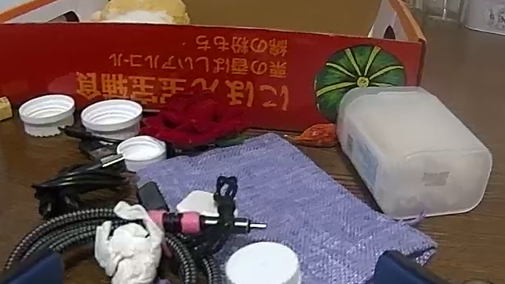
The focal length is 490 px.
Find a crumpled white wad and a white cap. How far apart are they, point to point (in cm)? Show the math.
Crumpled white wad: pixel (130, 255), depth ≈ 18.9 cm
White cap: pixel (262, 276), depth ≈ 18.5 cm
Gap in the image plane ≈ 5.2 cm
Depth gap = 18.9 - 18.5 = 0.4 cm
Straight-line distance = √(gap in the image plane² + depth gap²) = √(5.2² + 0.4²) = 5.2 cm
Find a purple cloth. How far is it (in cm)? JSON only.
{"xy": [288, 208], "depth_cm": 24.7}
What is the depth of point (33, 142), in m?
0.325
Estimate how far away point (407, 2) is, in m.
0.689
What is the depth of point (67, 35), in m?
0.336
